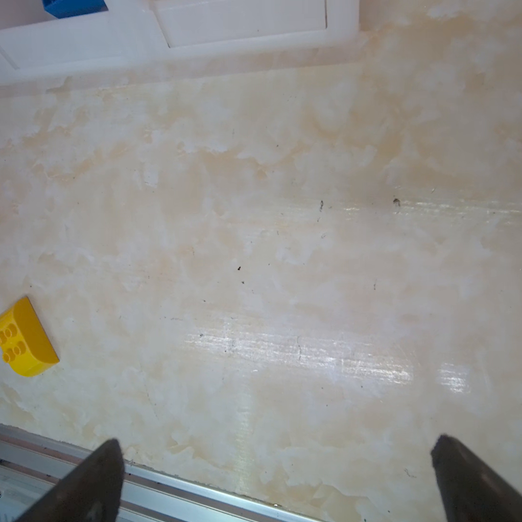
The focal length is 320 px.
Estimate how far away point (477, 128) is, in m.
0.177
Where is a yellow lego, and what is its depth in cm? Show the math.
Pixel: (29, 354)
Opposite edges: (6, 311), (38, 373)
Span in the image = sqrt((38 - 6)^2 + (373 - 311)^2) = 70 px
Actual span: about 5.9 cm
Depth = focal length * actual span / span in the image = 320 * 5.9 / 70 = 27.0 cm
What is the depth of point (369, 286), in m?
0.208
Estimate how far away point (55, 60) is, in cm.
20.6
